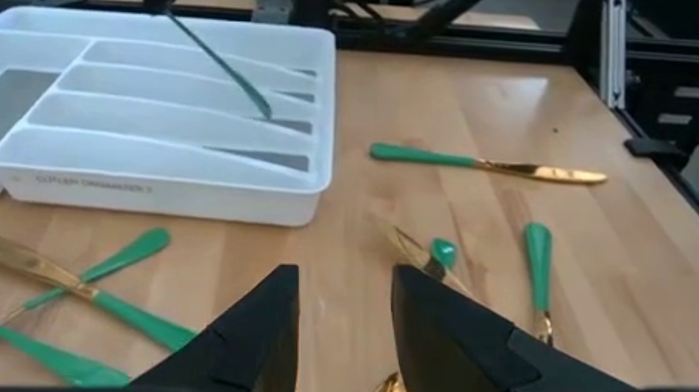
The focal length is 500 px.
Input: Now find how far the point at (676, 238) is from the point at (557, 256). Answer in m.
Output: 0.120 m
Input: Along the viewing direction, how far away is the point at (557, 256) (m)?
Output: 0.412 m
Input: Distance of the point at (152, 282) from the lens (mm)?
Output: 342 mm
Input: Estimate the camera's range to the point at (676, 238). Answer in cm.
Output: 44.9 cm
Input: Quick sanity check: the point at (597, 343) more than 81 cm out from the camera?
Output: No
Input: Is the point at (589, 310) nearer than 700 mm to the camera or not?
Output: Yes
